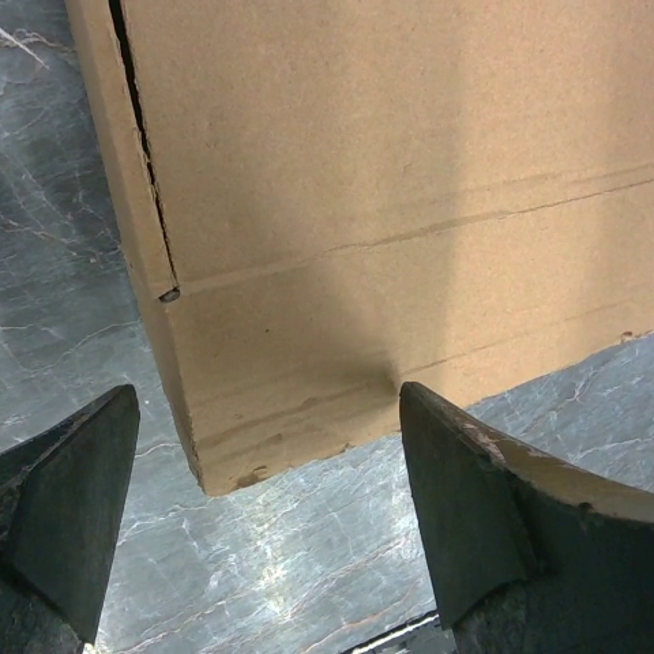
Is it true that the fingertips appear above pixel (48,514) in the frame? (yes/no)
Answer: Yes.
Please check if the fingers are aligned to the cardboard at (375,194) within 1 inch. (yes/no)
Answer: No.
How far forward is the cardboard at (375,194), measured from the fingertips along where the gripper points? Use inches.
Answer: About 0.8 inches.
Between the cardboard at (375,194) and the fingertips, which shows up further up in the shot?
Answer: The cardboard at (375,194).
